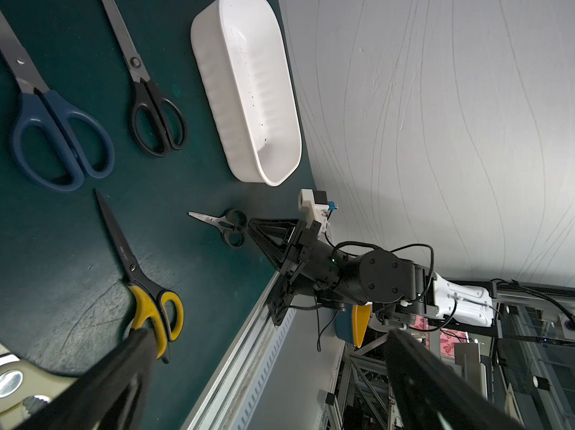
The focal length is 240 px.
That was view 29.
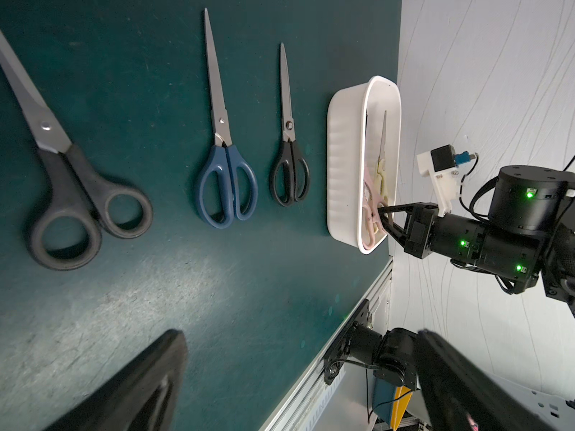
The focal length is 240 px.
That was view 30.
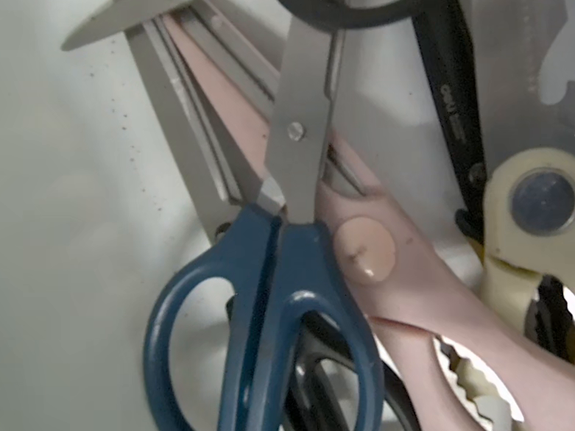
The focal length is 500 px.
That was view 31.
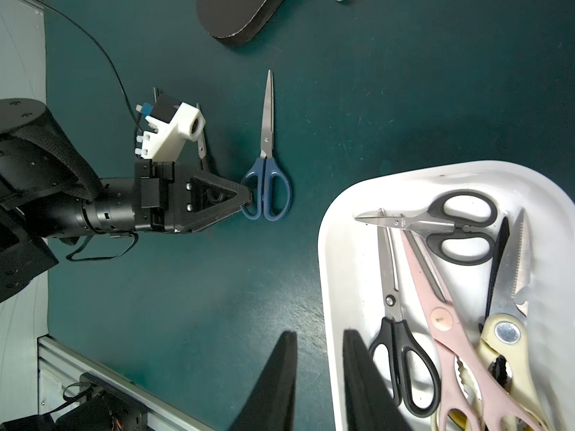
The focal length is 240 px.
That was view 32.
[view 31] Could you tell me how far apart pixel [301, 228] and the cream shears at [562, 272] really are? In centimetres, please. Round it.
6 centimeters
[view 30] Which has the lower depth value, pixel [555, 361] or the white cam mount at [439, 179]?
the white cam mount at [439, 179]
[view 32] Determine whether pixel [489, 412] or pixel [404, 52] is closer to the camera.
pixel [489, 412]
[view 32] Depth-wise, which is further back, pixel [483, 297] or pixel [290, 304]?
pixel [290, 304]
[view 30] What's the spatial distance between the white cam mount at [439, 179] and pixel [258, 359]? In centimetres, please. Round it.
33 centimeters
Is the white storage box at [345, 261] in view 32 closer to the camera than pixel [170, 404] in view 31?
nope
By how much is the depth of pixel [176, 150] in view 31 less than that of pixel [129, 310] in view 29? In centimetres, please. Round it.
8 centimeters
